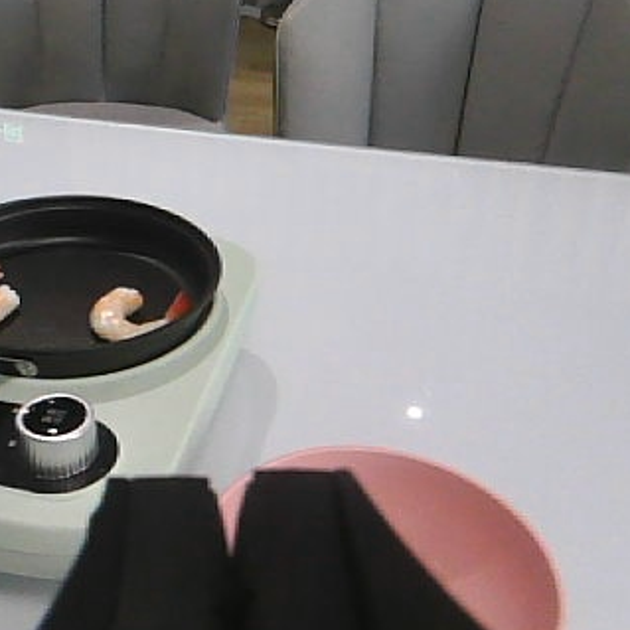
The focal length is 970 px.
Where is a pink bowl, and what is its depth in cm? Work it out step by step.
Position in the image: (461, 532)
Endpoints: (330, 446), (562, 618)
Size in the image = √((562 - 330)² + (618 - 446)²) = 289 px
Real size ≈ 10.9 cm
Depth = focal length · real size / size in the image = 970 · 10.9 / 289 = 36.6 cm
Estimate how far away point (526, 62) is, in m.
1.23
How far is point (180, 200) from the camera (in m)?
0.76
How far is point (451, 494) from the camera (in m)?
0.40
